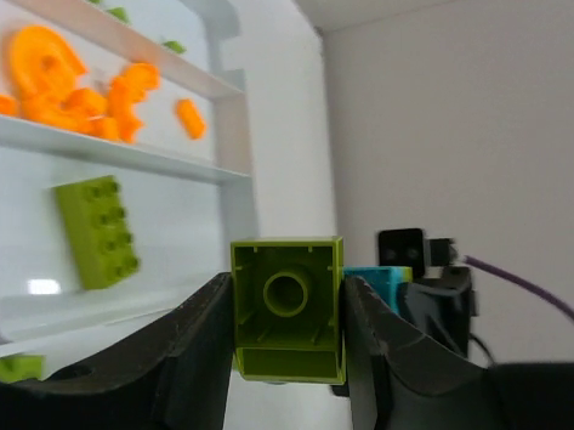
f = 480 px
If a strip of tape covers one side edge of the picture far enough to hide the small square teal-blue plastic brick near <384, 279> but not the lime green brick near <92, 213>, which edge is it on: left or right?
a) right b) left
a
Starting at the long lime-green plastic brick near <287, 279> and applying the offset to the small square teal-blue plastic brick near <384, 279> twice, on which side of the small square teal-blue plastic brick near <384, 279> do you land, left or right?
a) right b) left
a
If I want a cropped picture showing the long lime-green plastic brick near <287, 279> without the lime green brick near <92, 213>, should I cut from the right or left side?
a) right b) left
b
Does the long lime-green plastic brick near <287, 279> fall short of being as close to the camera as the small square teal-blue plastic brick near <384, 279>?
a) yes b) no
b
